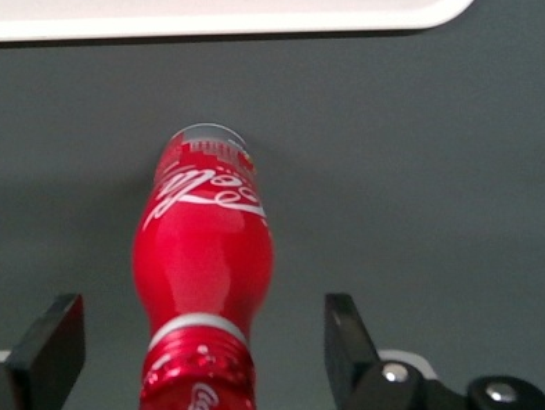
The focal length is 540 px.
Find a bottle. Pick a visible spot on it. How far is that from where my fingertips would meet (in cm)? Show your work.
Where the fingertips would meet: pixel (196, 313), depth ≈ 15.5 cm
Bottle: pixel (204, 247), depth ≈ 16.2 cm
Ahead = object depth − fingertip depth = 16.2 − 15.5 = 0.7 cm
Right of the fingertips ≈ 0.2 cm
Down from the fingertips ≈ -1.8 cm
Straight-line distance = √(ahead² + right² + down²) = √(0.7² + 0.2² + (-1.8)²) = 1.9 cm
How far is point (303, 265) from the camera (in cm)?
31.6
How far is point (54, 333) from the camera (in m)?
0.125
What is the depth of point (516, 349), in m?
0.342
